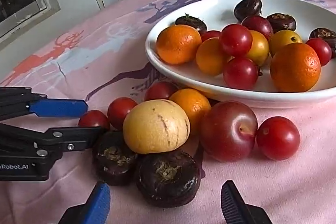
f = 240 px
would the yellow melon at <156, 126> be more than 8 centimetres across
No.

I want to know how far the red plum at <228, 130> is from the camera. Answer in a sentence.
Looking through the camera, the red plum at <228, 130> is about 14.1 centimetres away.

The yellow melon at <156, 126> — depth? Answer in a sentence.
From the lens, the yellow melon at <156, 126> is about 13.4 centimetres away.

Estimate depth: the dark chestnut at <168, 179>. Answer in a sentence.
The camera is separated from the dark chestnut at <168, 179> by 14.0 centimetres.

